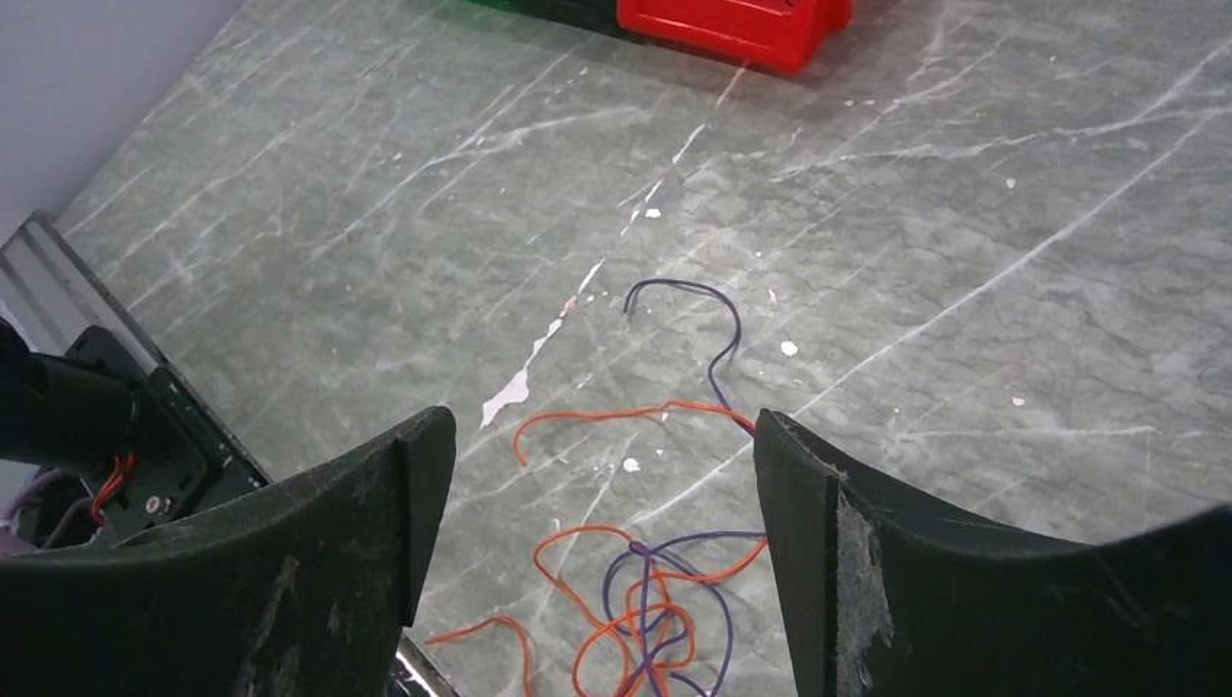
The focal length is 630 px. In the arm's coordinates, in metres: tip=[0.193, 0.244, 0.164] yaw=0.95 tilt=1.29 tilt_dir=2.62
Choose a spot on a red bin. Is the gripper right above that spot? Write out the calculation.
Red bin: at (767, 32)
Spot straight below the gripper: (724, 517)
Gap right in the image ≈ 0.045 m
Gap up in the image ≈ 0.239 m
Image right, in the arm's axes = (cos(yaw), sin(yaw)) = (cos(0.95), sin(0.95)) = (0.582, 0.813)
Image up, in the arm's axes = (-sin(yaw), cos(yaw)) = (-0.813, 0.582)
Move = gap right × image right + gap up × image up = 0.045 × (0.582, 0.813) + 0.239 × (-0.813, 0.582) = (-0.168, 0.176) m
Target = tip + move = (0.193, 0.244) + (-0.168, 0.176) = (0.025, 0.420) m
Distance to move = √((-0.168)² + 0.176²) = 0.243 m
Lined up (within 0.02 m)? 0.243 ≥ 0.02, so no
